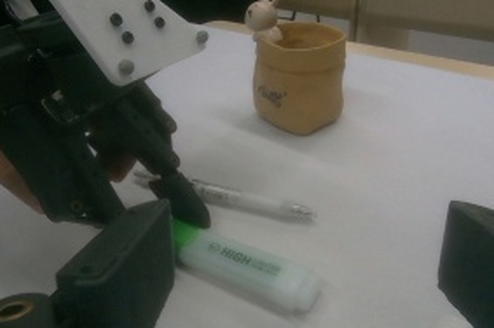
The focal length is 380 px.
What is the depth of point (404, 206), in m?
0.258
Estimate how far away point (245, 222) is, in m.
0.256
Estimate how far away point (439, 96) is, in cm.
38.1
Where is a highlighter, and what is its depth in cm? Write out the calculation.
Position in the image: (276, 280)
Opposite edges: (234, 286), (250, 246)
Apparent span = √((250 − 234)² + (286 − 246)²) = 43 px
True span ≈ 2.4 cm
Distance from the camera = focal length × true span ÷ apparent span = 380 × 2.4 ÷ 43 = 21.2 cm
